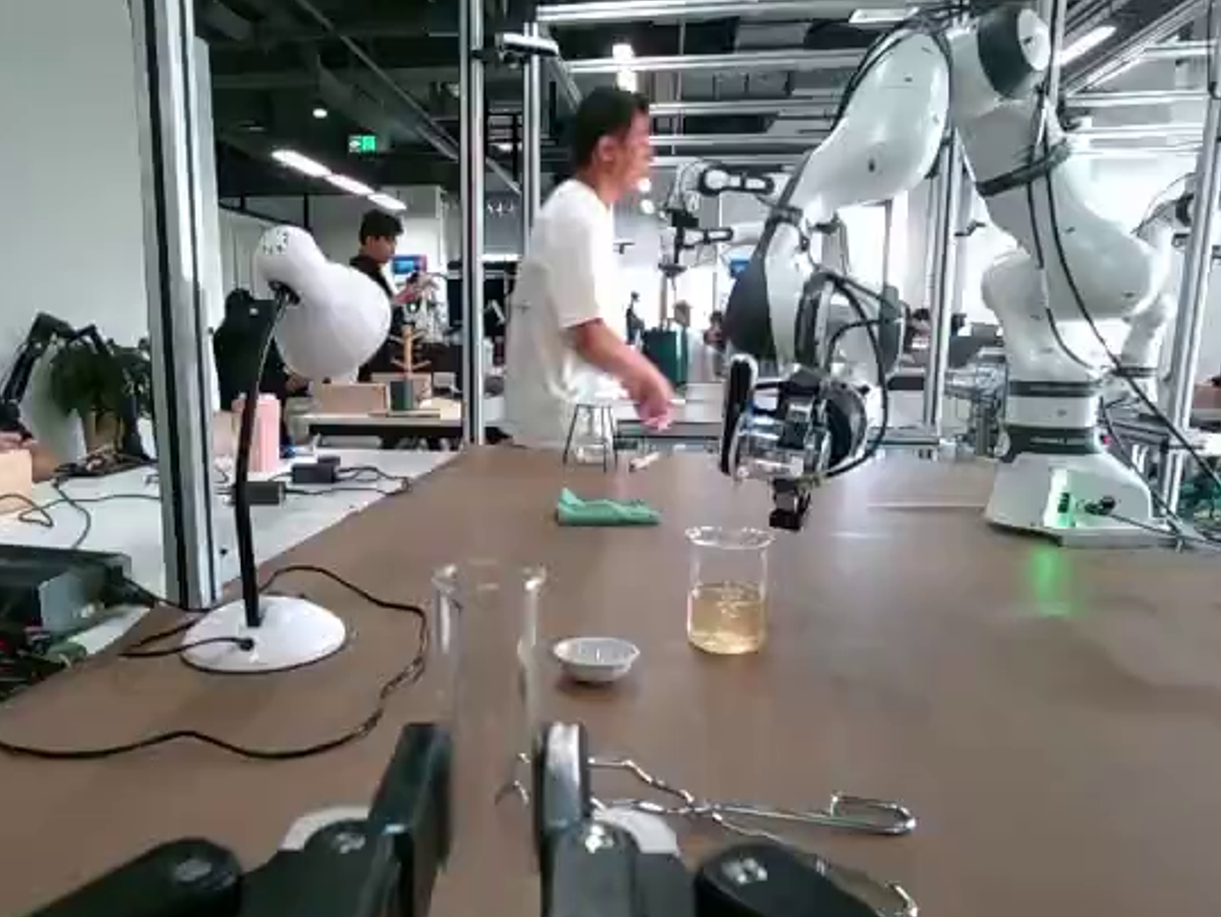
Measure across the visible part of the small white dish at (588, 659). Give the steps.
Actual size ≈ 5.8 cm
Edge pixels: (559, 661), (634, 661)
Size in pixels = 634 - 559 = 75 px
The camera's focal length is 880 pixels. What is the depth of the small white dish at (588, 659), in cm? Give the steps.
Distance from the camera = focal length * actual size / size in pixels = 880 * 5.8 / 75 = 68.1 cm
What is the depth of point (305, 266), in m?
0.740
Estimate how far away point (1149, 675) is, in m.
0.709
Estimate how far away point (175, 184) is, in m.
0.793
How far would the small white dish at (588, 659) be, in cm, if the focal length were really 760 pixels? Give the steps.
Distance from the camera = focal length * actual size / size in pixels = 760 * 5.8 / 75 = 58.8 cm
